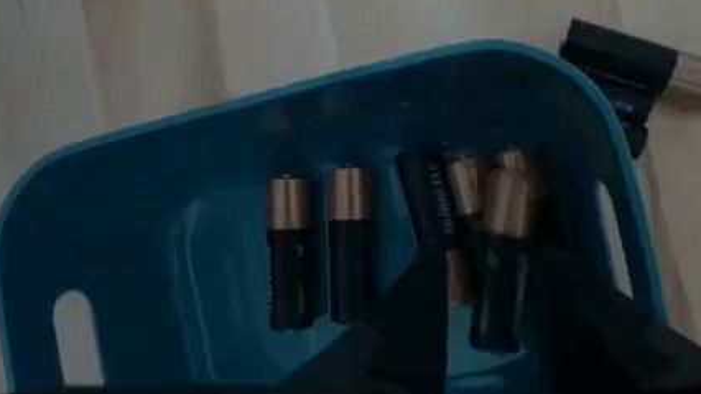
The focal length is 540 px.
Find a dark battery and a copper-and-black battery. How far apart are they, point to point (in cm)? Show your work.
Dark battery: at (510, 198), depth ≈ 15.5 cm
Copper-and-black battery: at (290, 234), depth ≈ 16.9 cm
Gap in the image plane ≈ 6.8 cm
Depth gap = 16.9 - 15.5 = 1.4 cm
Total distance = √(gap in the image plane² + depth gap²) = √(6.8² + 1.4²) = 6.9 cm
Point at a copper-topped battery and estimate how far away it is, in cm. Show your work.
Pixel: (287, 198)
Edges: (289, 177), (289, 229)
Apparent size = 229 - 177 = 52 px
True size ≈ 1.7 cm
Depth = focal length · true size / apparent size = 540 · 1.7 / 52 = 17.7 cm
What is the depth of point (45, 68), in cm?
20.2
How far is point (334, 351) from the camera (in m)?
0.066
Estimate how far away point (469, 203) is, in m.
0.161
